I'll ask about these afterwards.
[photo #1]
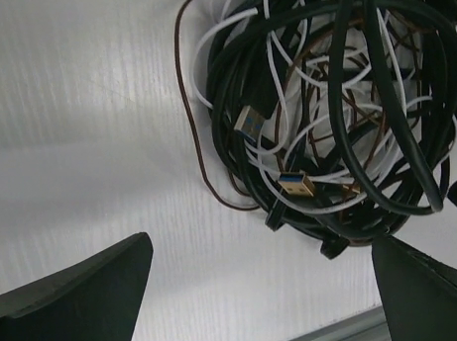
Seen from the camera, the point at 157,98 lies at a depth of 19.0 cm.
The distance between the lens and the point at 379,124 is 22.5 cm.
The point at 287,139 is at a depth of 21.7 cm.
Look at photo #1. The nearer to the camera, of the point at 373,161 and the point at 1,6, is the point at 1,6.
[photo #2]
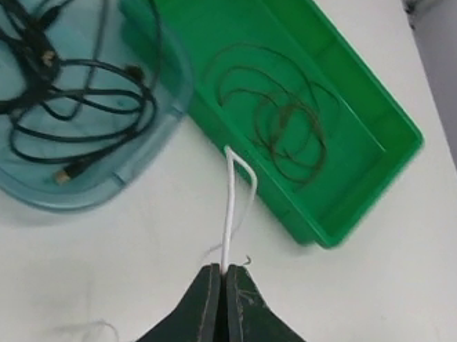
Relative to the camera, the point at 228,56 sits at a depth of 72.4 cm.
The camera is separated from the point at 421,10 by 97.3 cm.
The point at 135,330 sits 53.8 cm from the camera.
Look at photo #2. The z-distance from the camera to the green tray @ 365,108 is 76.9 cm.
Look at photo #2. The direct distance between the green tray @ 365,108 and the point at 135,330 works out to 44.4 cm.
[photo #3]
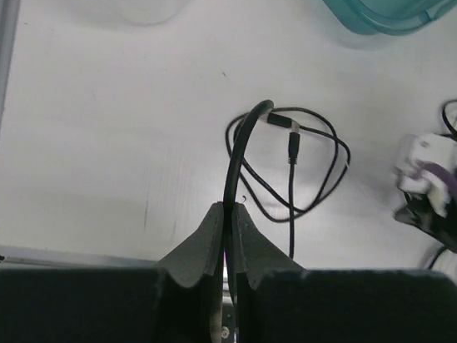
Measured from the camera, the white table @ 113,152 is 45.2 cm away.
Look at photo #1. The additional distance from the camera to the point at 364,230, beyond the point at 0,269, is 4.5 cm.
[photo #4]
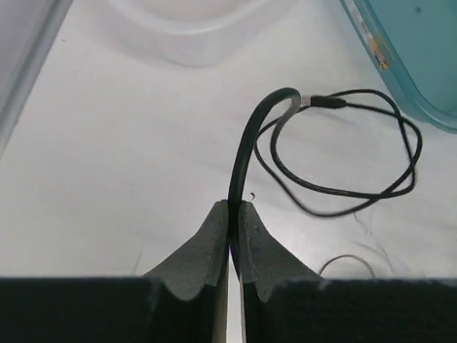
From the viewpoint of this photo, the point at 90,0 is 51.9 cm away.
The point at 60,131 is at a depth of 49.1 cm.
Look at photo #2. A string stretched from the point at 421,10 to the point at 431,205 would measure 38.4 cm.
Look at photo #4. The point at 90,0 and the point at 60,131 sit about 18.8 cm from each other.
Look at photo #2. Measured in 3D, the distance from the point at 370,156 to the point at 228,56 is 24.3 cm.
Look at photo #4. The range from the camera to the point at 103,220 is 47.6 cm.
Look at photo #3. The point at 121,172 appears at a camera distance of 45.1 cm.
